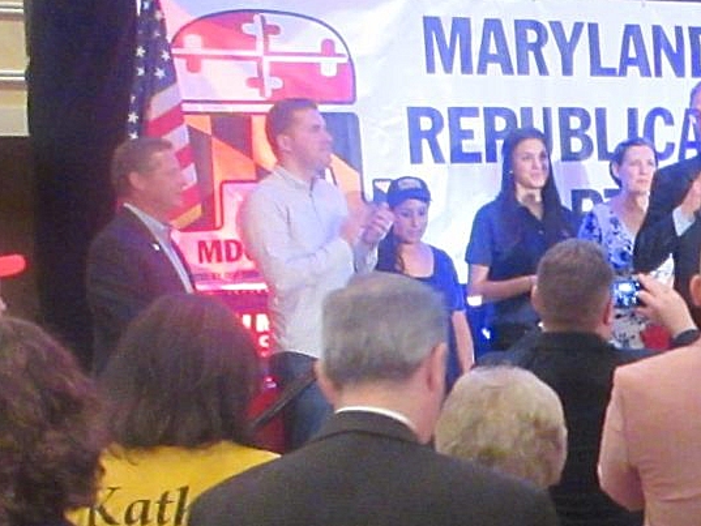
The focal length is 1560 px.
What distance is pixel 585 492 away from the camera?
115 inches

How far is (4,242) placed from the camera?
787cm

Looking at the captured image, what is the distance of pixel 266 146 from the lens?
16.4 feet

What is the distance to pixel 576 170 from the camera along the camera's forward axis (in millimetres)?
5665

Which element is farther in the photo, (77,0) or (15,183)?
(15,183)

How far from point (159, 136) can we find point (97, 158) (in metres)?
0.20

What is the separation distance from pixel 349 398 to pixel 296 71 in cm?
329

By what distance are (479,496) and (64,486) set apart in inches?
18.4

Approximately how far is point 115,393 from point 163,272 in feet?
6.40

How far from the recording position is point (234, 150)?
196 inches

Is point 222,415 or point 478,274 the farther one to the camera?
point 478,274

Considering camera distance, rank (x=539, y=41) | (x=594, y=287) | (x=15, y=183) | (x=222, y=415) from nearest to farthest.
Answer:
(x=222, y=415), (x=594, y=287), (x=539, y=41), (x=15, y=183)

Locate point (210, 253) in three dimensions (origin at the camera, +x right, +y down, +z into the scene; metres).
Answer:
(-0.44, -0.03, 4.97)

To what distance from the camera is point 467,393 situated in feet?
8.61

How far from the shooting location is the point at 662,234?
491cm

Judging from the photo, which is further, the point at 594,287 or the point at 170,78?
the point at 170,78

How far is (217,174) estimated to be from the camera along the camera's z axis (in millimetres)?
4956

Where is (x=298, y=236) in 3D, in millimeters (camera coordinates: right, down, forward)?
(-156, -79, 4746)

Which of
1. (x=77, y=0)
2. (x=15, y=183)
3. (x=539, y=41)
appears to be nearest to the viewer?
(x=77, y=0)

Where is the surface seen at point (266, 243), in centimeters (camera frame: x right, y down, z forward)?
(-25, -6, 473)

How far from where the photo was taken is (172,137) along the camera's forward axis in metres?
4.82

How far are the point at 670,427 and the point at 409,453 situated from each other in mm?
744

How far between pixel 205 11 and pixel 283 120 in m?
0.46
